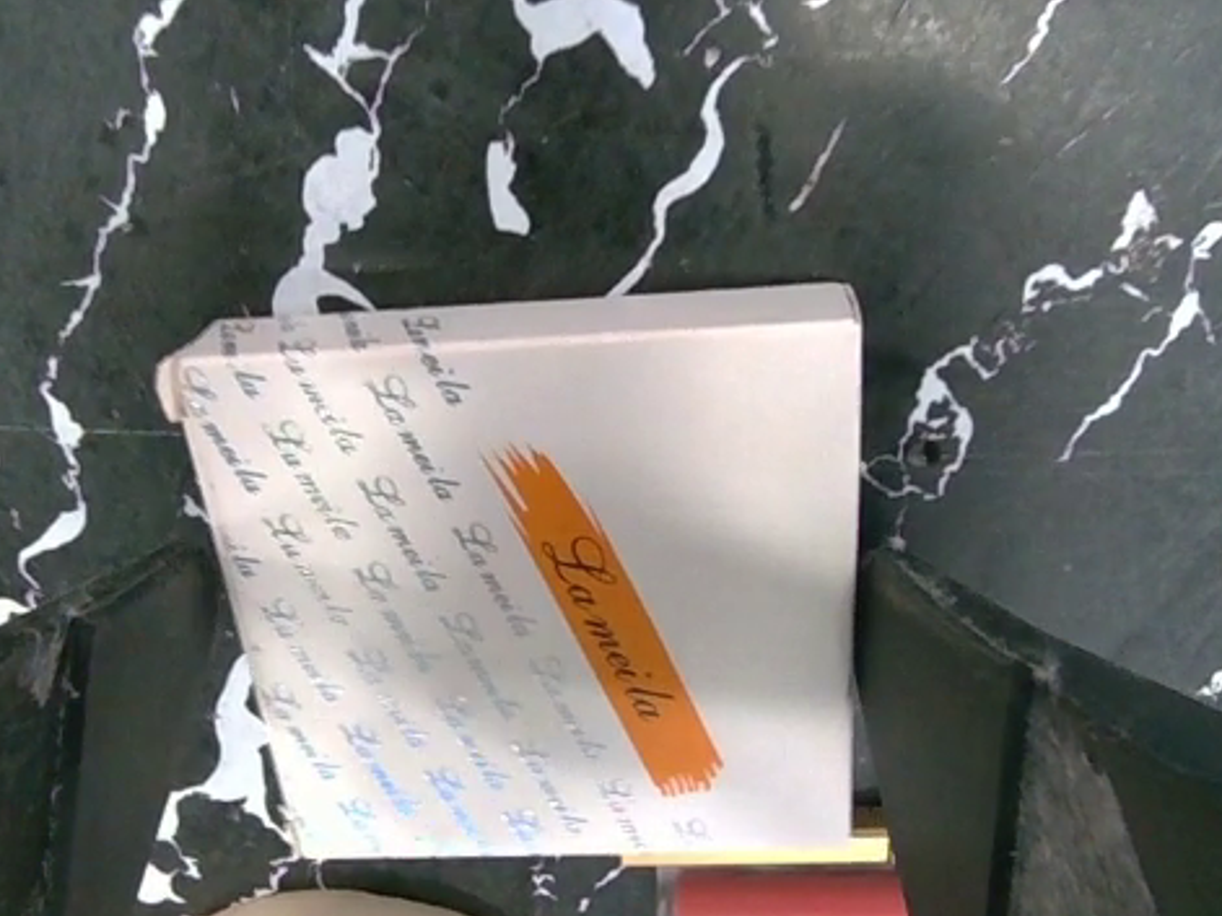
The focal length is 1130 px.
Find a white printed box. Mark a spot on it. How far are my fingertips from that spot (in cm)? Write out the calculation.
Where the fingertips would meet: at (523, 570), depth ≈ 14.9 cm
White printed box: at (530, 489), depth ≈ 13.3 cm
Ahead = object depth - fingertip depth = 13.3 - 14.9 = -1.6 cm
Right of the fingertips ≈ 0.2 cm
Down from the fingertips ≈ -1.1 cm
Total distance = sqrt(ahead^2 + right^2 + down^2) = sqrt((-1.6)^2 + 0.2^2 + (-1.1)^2) = 2.0 cm
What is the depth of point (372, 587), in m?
0.140
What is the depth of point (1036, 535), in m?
0.148
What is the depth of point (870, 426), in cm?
14.3
